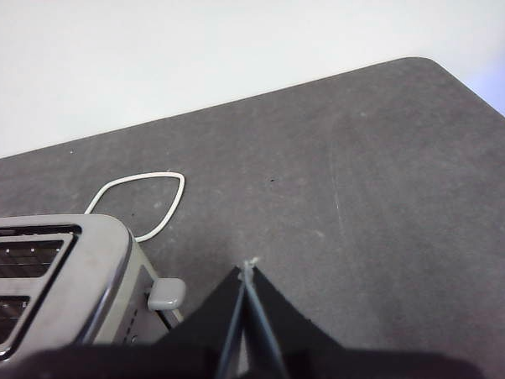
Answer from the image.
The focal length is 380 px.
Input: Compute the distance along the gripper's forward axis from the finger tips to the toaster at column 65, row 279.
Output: Around 121 millimeters forward.
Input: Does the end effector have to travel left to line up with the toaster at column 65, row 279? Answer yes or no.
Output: Yes.
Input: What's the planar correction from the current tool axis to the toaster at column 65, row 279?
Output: Move 135 millimeters left and 80 millimeters down.
